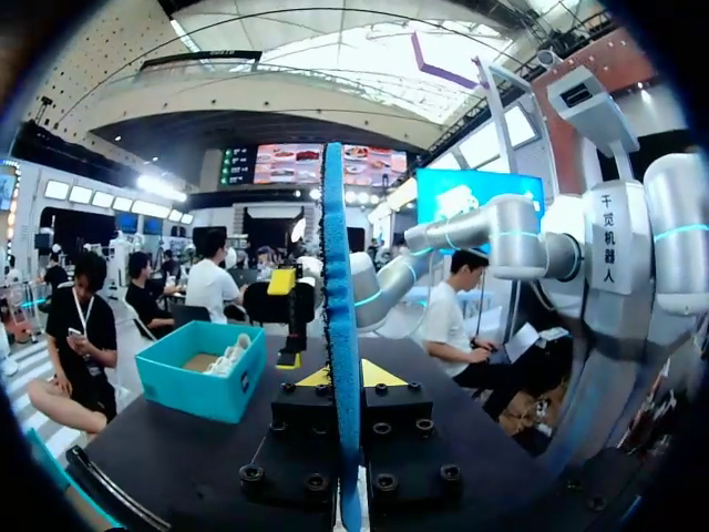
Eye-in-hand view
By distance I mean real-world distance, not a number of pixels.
1. How far are point x=212, y=232 and point x=192, y=293 from each other? Round it. Reply in plain English.
Measured point to point, point x=212, y=232 and point x=192, y=293 are 0.5 m apart.
2. What's the range from the camera to point x=192, y=293? Round it. Reply in plain English.
The distance between the lens and point x=192, y=293 is 1.4 m.
3. Tell me the distance from the viewpoint to point x=175, y=139. Round it. Reply in plain English.
Looking through the camera, point x=175, y=139 is about 4.3 m away.
4. Which object has the greater depth, point x=212, y=232 or point x=394, y=98? Reply in plain English.
Ranking point x=212, y=232 and point x=394, y=98 by depth, the farther comes out as point x=394, y=98.
5. Work out how much farther point x=297, y=204 lies from the camera than point x=306, y=92 does. Round it. Reply in plain English.
Seen from the camera, point x=297, y=204 lies further off than point x=306, y=92 by about 2.1 m.
6. Camera distance of point x=397, y=108? Round it. Reply in plain English.
From the lens, point x=397, y=108 is about 4.6 m away.
7. Say how far point x=297, y=204 is from point x=397, y=108. Round it. Reply in plain English.
The direct distance between point x=297, y=204 and point x=397, y=108 works out to 3.7 m.
8. How far is point x=175, y=139 to point x=394, y=98? Round it. Reply in plain English.
From point x=175, y=139 to point x=394, y=98 it is 5.8 m.
